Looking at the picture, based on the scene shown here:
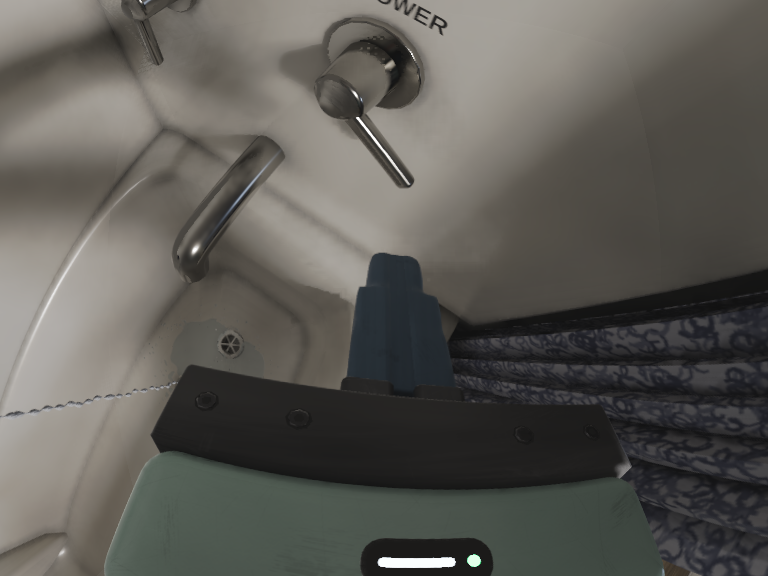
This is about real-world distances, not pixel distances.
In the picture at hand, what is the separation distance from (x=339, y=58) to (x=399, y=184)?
8.7cm

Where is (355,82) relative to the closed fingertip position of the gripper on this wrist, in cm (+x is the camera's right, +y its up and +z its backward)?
(-1.8, 10.5, -1.0)

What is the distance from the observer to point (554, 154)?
0.176 m

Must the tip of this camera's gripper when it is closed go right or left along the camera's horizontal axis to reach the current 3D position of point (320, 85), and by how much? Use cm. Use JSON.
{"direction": "left", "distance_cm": 3.7}

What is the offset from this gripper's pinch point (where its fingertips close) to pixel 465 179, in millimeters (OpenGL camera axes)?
(57, 77, -92)

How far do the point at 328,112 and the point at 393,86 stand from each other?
42mm

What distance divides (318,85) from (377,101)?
0.035 m

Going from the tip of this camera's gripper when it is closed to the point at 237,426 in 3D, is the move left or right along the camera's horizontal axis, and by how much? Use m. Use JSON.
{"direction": "left", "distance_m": 0.028}

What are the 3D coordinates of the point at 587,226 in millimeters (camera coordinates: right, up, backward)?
(137, 41, -209)

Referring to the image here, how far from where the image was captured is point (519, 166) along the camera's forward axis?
0.202 m

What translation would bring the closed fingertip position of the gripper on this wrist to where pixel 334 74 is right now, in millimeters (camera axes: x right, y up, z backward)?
(-29, 110, -8)

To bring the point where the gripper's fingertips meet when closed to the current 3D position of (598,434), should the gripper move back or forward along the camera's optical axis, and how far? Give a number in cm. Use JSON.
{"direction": "back", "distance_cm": 9.1}

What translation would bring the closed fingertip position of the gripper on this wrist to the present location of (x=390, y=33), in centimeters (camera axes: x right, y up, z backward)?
(0.1, 13.3, -0.1)

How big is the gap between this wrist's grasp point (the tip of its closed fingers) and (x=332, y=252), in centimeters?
36.8

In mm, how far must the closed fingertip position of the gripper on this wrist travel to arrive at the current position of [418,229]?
216

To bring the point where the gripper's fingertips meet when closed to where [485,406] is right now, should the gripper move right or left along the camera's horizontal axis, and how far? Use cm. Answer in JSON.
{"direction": "right", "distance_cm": 1.8}

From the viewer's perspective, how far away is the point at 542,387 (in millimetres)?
322

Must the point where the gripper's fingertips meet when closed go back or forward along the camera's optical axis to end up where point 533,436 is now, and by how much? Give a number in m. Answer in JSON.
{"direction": "back", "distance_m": 0.092}

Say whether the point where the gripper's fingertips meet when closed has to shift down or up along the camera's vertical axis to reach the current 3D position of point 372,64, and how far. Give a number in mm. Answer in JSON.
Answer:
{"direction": "up", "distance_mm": 119}

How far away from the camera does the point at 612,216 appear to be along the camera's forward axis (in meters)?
0.186
